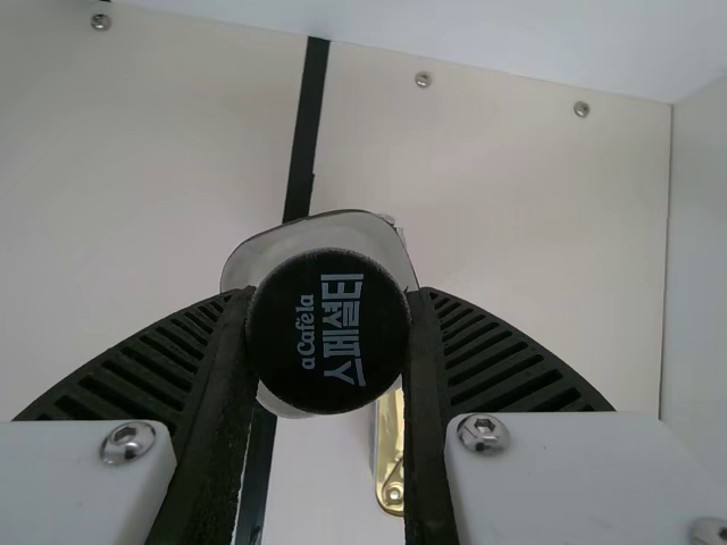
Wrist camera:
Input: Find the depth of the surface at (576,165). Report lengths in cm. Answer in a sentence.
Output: From the lens, the surface at (576,165) is about 37.3 cm away.
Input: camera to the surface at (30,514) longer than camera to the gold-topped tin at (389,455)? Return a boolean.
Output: false
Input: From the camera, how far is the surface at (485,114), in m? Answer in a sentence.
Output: Along the camera's viewing axis, the surface at (485,114) is 0.368 m out.
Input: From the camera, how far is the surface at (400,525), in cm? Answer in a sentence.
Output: Along the camera's viewing axis, the surface at (400,525) is 32.3 cm out.
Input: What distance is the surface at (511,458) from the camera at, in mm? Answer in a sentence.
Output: The camera is separated from the surface at (511,458) by 60 mm.
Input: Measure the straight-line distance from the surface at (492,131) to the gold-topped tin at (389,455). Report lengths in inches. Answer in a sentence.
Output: The distance of the surface at (492,131) from the gold-topped tin at (389,455) is about 10.4 in.
